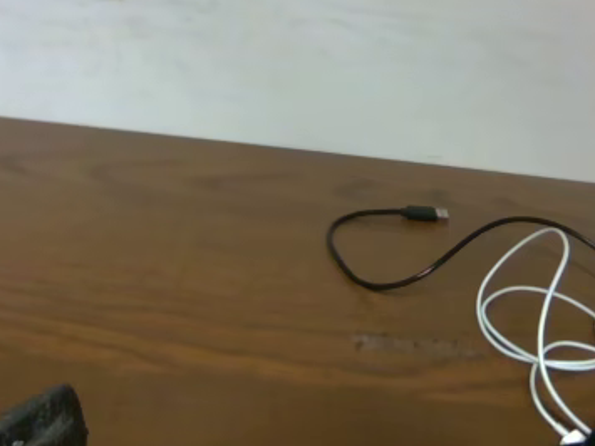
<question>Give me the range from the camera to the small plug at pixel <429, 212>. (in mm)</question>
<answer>Around 487 millimeters.</answer>
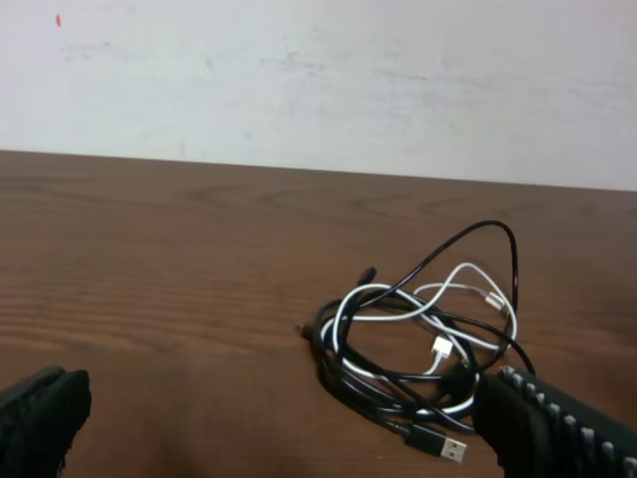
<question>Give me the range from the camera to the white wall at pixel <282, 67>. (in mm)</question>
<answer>Around 540 millimeters.</answer>
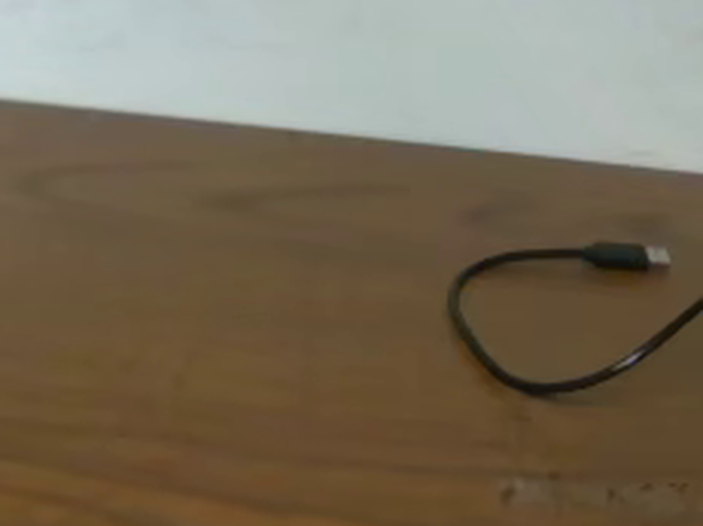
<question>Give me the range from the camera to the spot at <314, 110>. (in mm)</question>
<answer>Around 599 millimeters.</answer>
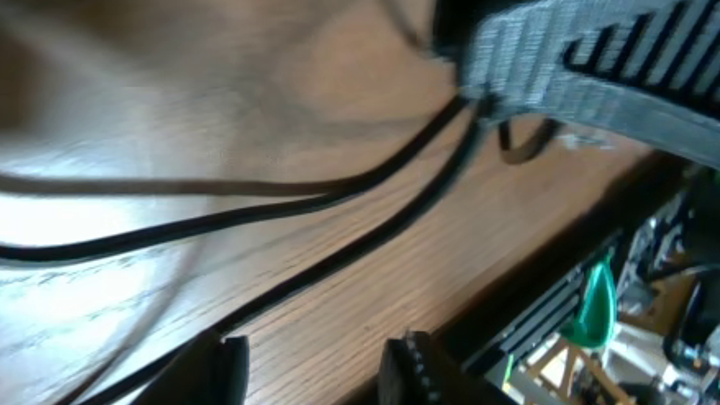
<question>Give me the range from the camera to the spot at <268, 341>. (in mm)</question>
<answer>Around 190 millimeters.</answer>
